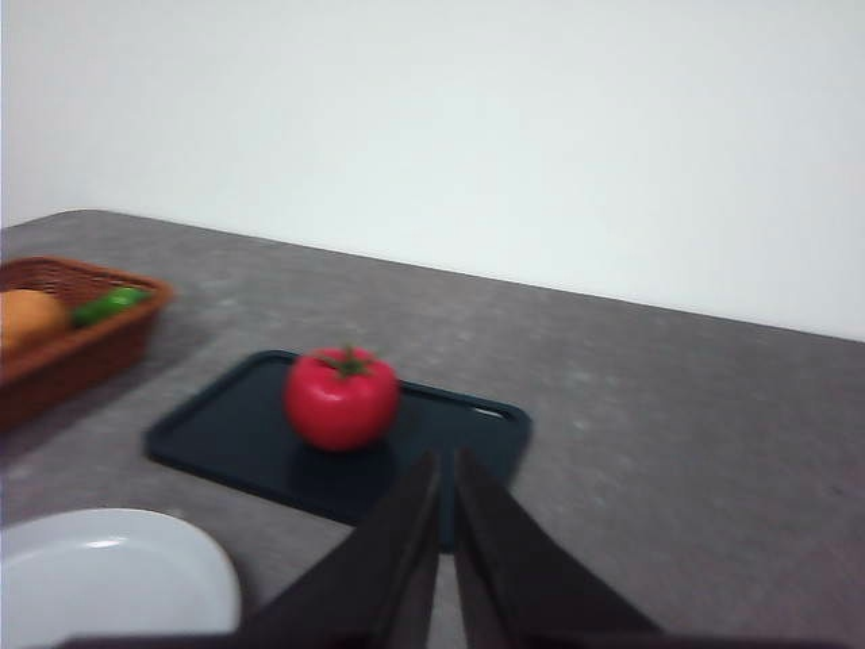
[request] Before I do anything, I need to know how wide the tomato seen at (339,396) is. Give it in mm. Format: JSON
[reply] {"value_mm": 81}
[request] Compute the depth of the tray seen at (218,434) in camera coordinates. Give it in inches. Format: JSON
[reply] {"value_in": 18.4}
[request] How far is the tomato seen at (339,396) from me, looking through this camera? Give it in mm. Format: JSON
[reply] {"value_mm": 421}
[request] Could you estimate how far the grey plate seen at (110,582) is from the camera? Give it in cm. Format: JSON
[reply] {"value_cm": 34.1}
